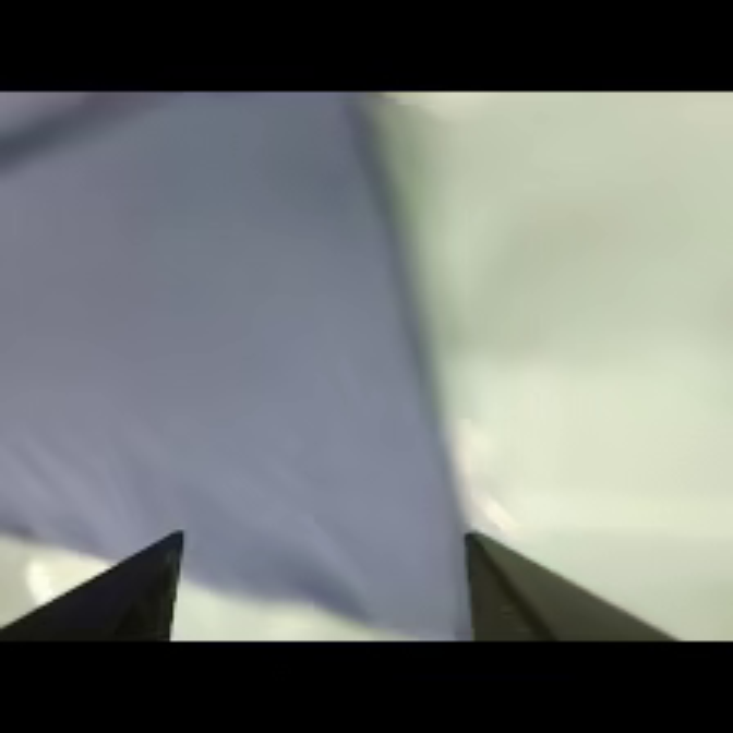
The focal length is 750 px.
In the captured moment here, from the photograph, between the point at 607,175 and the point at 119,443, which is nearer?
the point at 607,175

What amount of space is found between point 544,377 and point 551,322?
0.053 ft

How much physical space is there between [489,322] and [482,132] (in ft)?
0.156

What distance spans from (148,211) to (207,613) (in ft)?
0.646

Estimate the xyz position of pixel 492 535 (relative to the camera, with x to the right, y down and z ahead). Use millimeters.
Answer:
(54, 40, 234)

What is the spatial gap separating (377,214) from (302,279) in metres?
0.035

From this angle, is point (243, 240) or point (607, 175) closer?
point (607, 175)

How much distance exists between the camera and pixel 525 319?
18.9 centimetres

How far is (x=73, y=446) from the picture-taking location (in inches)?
13.50

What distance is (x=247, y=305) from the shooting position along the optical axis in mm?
240

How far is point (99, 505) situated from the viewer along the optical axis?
1.174ft

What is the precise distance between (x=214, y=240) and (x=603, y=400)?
0.124m

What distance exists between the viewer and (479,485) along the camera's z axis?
0.226 metres

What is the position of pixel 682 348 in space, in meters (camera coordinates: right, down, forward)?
(0.083, -0.013, 0.171)

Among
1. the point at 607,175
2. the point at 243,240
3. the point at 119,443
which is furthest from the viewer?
the point at 119,443

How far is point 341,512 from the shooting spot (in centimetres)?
26.6

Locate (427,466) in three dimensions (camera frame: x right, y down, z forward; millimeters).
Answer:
(34, 18, 233)

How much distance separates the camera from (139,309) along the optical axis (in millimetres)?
270

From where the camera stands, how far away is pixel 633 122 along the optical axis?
0.155 m

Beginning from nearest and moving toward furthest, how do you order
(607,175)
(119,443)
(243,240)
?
(607,175) → (243,240) → (119,443)

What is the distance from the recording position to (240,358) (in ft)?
0.833

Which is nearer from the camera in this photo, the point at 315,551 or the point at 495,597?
the point at 495,597
